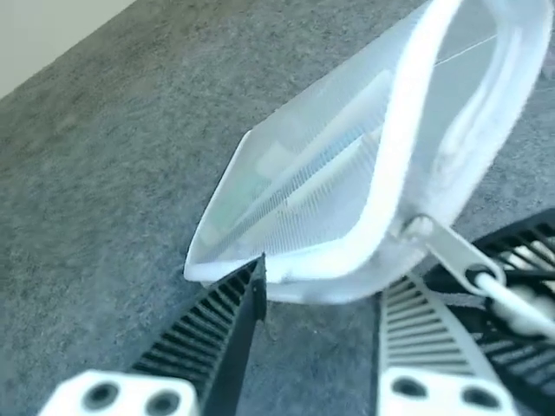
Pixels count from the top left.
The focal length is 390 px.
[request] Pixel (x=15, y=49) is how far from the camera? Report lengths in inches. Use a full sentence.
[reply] Pixel (x=15, y=49) lies at roughly 15.3 in from the camera.
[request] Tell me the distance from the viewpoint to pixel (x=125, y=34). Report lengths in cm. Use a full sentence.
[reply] Measured from the camera, pixel (x=125, y=34) is 41.4 cm away.
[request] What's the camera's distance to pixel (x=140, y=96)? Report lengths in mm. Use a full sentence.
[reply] In camera coordinates, pixel (x=140, y=96) has a depth of 372 mm.
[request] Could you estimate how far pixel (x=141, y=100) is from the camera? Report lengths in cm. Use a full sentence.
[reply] The distance from the camera to pixel (x=141, y=100) is 37.0 cm.
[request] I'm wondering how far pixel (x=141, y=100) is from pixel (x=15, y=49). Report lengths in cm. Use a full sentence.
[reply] Pixel (x=141, y=100) lies at a distance from pixel (x=15, y=49) of about 14.7 cm.
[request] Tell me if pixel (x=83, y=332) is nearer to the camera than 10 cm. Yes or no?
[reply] No.
